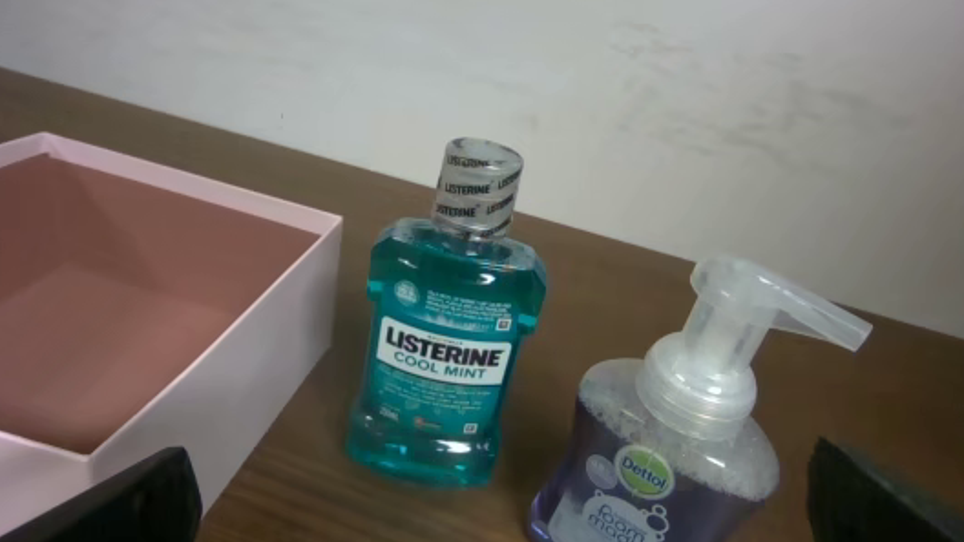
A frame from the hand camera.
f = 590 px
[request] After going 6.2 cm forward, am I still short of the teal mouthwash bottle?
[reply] Yes
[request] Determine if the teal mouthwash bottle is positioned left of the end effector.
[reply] Yes
